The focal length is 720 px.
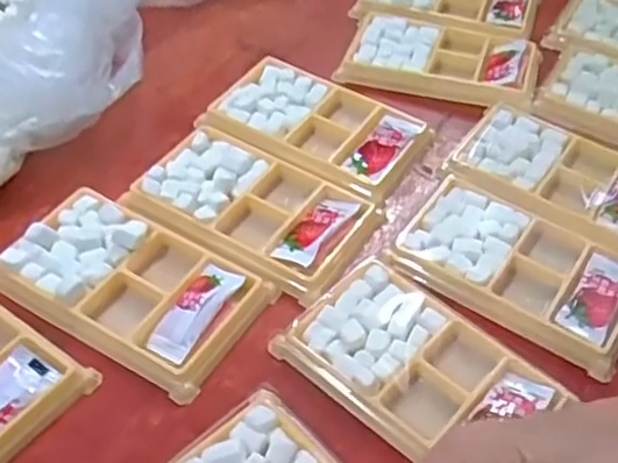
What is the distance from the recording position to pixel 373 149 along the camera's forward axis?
1.478ft

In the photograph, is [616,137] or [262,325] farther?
[616,137]

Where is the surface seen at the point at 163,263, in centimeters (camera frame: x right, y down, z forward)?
(-7.9, 1.8, 40.3)

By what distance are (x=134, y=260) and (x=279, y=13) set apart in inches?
10.43

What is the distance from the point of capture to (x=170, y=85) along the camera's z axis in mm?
505

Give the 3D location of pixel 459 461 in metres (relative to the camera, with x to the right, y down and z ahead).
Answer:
(0.046, 0.070, 0.212)

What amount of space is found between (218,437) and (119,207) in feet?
0.500

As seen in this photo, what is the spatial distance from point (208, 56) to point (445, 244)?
24.0cm

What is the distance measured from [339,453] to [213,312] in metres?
0.097

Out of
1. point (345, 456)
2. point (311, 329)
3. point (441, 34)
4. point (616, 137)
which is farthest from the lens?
point (441, 34)

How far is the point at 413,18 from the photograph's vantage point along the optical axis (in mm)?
536

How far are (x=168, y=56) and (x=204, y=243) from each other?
0.571ft

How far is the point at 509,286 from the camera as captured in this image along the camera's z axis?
1.296 ft

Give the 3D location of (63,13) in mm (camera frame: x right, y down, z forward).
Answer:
(-152, -136, 474)

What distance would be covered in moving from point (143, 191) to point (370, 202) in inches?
5.17

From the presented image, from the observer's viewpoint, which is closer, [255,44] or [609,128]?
[609,128]

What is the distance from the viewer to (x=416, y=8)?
54.4cm

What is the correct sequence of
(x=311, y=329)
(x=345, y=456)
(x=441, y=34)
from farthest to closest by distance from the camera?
(x=441, y=34) → (x=311, y=329) → (x=345, y=456)

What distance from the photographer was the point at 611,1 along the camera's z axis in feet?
1.812

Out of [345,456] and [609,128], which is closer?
[345,456]

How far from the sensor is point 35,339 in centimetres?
36.6

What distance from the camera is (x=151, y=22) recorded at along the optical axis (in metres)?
0.540

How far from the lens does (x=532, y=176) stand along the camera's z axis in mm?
434
